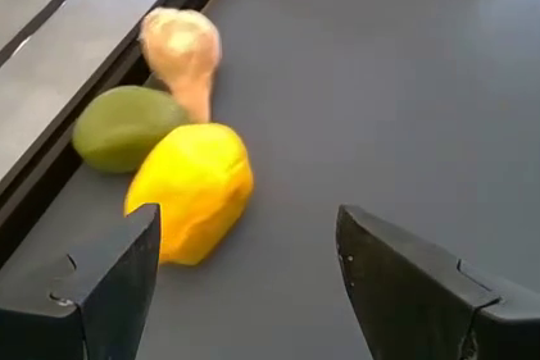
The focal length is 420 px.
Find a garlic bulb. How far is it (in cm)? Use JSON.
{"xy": [182, 50], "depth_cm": 22.6}
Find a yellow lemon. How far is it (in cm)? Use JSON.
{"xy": [190, 192], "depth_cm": 16.5}
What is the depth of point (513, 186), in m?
0.190
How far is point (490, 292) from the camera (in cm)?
6.1
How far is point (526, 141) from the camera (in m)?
0.202
